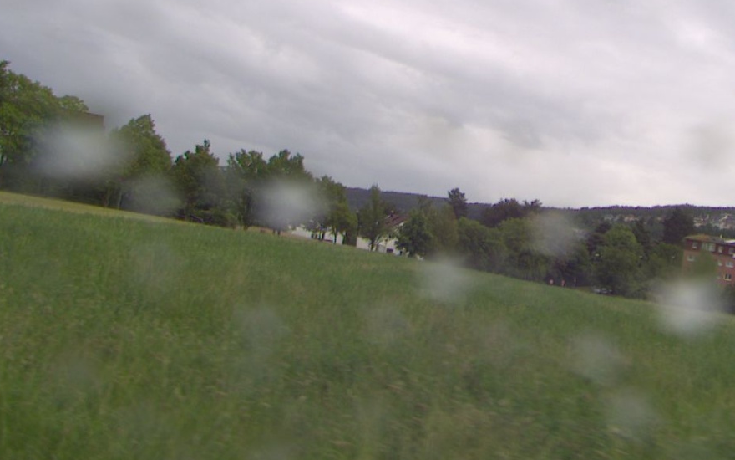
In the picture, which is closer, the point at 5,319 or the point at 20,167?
the point at 5,319

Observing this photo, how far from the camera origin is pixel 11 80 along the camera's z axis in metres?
72.5

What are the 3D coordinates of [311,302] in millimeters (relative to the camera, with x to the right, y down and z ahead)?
(-671, 895, 10811)

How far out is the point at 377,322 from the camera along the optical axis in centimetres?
1028

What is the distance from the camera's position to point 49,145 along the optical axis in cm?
7268

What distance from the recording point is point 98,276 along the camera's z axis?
9.63 meters

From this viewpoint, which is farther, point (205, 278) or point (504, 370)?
point (205, 278)

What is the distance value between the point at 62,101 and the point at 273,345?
237 feet

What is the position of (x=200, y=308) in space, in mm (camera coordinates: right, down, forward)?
(-1590, 734, 8362)

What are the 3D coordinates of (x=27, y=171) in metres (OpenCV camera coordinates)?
(-27.90, -4.65, 73.39)

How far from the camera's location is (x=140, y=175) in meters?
76.0

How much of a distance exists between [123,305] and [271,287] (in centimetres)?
350

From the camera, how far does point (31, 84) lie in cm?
7363

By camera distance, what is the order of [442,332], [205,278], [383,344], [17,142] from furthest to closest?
[17,142] → [205,278] → [442,332] → [383,344]

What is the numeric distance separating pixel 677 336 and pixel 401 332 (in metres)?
10.1

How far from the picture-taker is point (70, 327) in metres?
6.60

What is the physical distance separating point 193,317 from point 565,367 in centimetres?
385

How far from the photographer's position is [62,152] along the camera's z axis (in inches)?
2845

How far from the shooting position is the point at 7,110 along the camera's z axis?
7031 centimetres

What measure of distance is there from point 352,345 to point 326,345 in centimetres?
24

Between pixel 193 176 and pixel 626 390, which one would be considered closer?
pixel 626 390

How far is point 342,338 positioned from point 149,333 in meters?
2.03

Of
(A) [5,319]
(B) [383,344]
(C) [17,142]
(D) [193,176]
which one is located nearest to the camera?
(A) [5,319]
